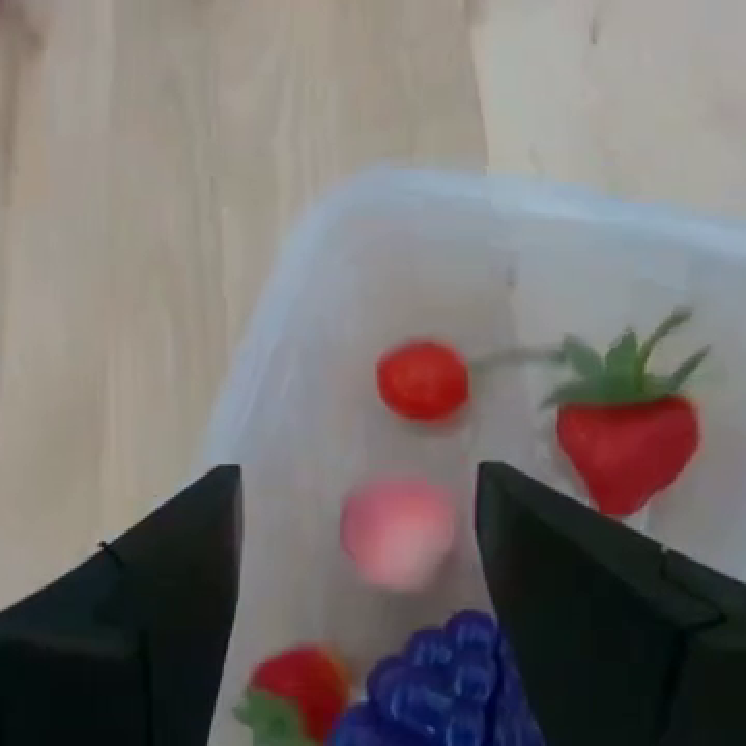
After giving the photo a quarter turn to the right, is the gripper above or below the strawberry seen at (626, 438)?

Above

Shifting my gaze from the red cherry seen at (425, 378) to the strawberry seen at (626, 438) in this shot, do my eyes move left or right?

Right

